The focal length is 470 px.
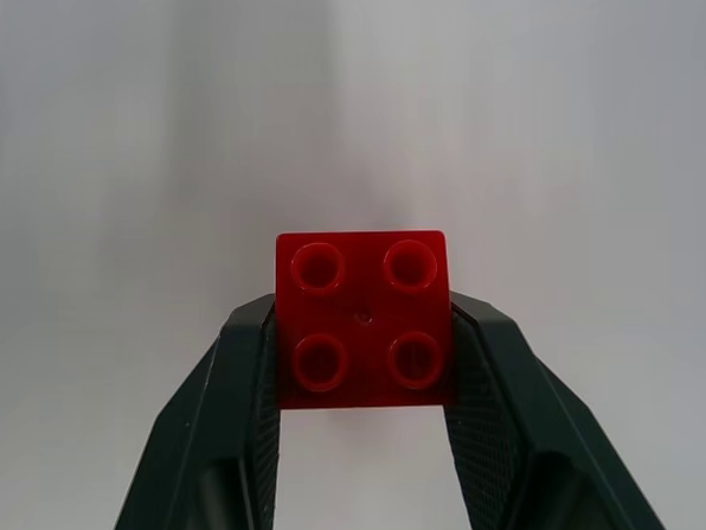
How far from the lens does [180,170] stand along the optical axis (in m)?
0.142

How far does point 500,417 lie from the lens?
64 mm

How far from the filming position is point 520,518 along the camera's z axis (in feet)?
0.210

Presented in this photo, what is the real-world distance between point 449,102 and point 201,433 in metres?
0.131

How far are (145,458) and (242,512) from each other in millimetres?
14

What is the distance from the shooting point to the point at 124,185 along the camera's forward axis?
5.51 inches

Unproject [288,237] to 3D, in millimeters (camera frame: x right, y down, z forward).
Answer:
(-12, -5, 84)

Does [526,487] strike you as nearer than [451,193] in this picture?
Yes

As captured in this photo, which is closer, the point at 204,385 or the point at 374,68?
the point at 204,385

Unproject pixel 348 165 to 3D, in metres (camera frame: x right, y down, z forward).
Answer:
(-0.002, -0.031, 0.144)

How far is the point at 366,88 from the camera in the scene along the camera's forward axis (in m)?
0.153

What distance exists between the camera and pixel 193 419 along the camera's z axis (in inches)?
2.40

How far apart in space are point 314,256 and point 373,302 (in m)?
0.013

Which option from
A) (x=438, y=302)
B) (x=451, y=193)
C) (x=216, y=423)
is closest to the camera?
(x=216, y=423)

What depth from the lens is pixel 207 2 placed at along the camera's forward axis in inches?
6.23

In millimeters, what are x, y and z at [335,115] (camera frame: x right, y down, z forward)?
(-6, -48, 149)

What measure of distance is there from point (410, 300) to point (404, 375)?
13 mm

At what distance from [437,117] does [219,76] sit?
2.85 inches

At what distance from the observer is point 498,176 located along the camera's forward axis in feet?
0.479

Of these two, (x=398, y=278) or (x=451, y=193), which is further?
(x=451, y=193)

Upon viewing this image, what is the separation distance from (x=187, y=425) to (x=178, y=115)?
116 millimetres

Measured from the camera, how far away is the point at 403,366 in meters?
0.081

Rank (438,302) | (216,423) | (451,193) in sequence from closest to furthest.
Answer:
(216,423), (438,302), (451,193)
